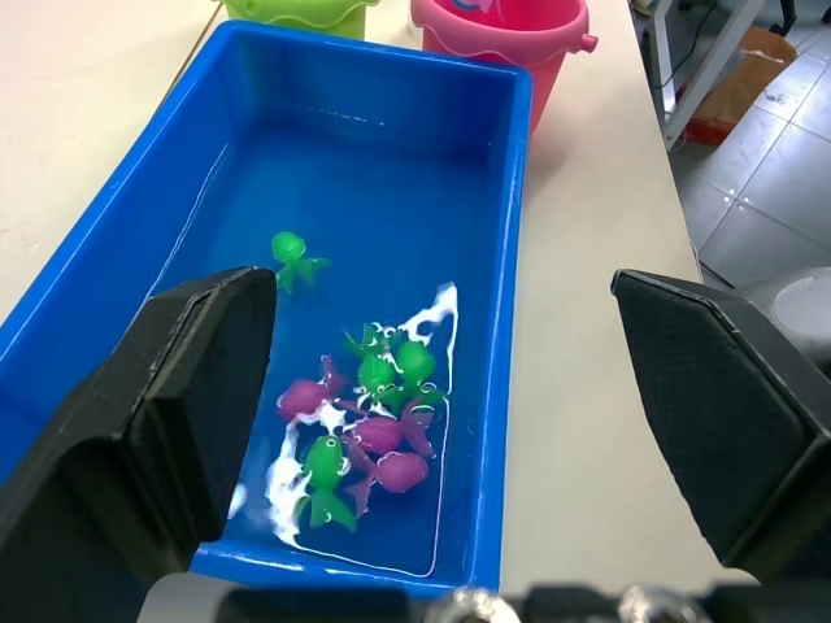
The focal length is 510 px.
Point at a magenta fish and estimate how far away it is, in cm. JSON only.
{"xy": [399, 470], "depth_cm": 22.0}
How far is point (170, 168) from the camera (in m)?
0.272
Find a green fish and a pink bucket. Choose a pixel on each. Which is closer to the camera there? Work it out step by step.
Green fish: at (325, 461), depth ≈ 22.1 cm
Pink bucket: at (526, 33), depth ≈ 30.8 cm
Comparison: 22.1 < 30.8
Answer: green fish
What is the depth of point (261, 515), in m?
0.216
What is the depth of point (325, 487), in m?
0.220
